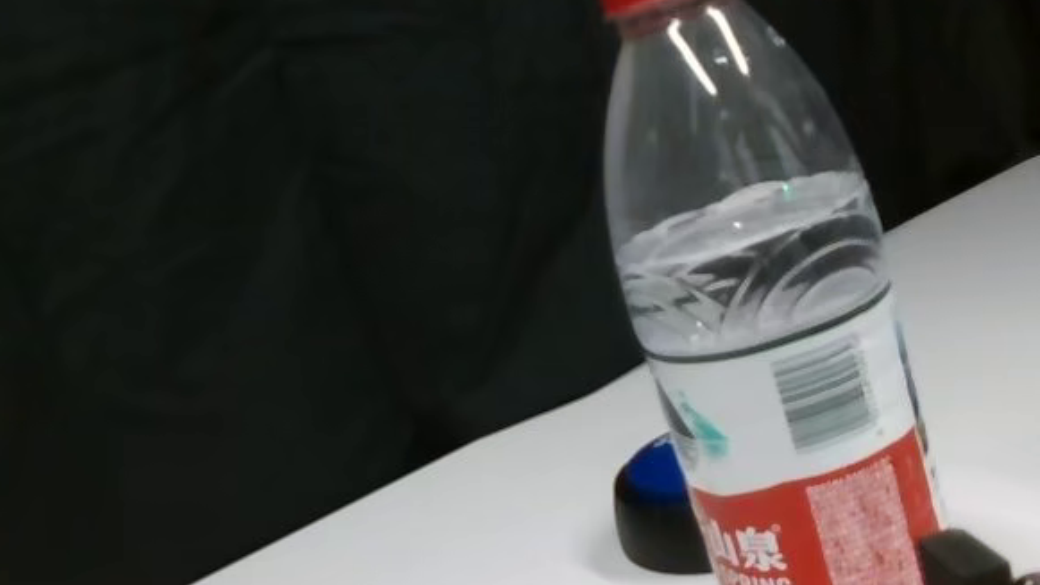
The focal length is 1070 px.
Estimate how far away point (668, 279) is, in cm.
26.0
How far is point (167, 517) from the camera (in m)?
0.59
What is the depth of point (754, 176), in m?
0.25
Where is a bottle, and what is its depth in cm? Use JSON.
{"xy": [740, 204], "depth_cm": 25.0}
